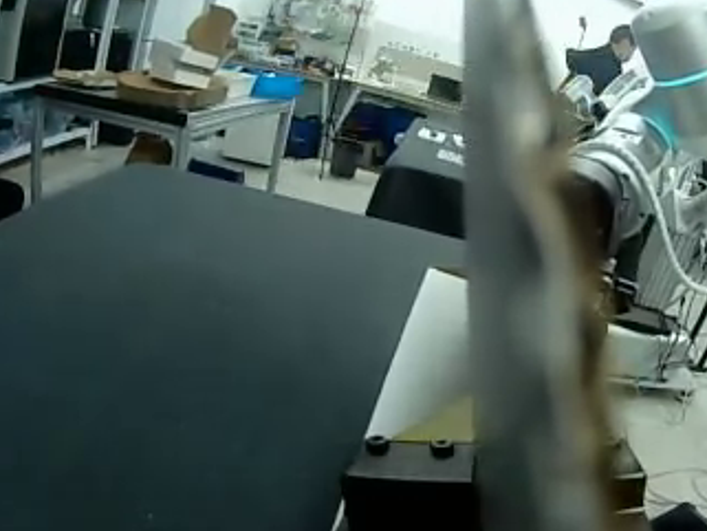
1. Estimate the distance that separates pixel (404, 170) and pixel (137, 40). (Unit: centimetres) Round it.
roughly 308 centimetres
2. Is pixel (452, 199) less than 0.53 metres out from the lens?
Nope.
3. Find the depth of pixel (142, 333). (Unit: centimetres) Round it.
Close to 37 centimetres.
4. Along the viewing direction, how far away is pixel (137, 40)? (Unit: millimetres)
3049 millimetres or so.
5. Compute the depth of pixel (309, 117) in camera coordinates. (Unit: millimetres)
Depth: 4116 millimetres.
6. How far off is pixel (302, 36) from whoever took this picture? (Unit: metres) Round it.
Around 4.33 metres.
